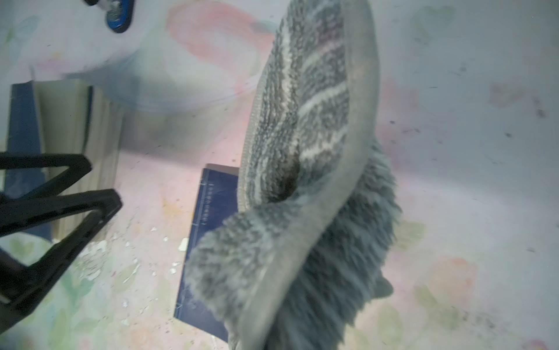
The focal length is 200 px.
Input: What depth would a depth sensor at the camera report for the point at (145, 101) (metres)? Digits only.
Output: 0.285
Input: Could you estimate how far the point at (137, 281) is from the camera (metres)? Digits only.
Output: 0.276
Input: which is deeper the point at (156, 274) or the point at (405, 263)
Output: point at (156, 274)
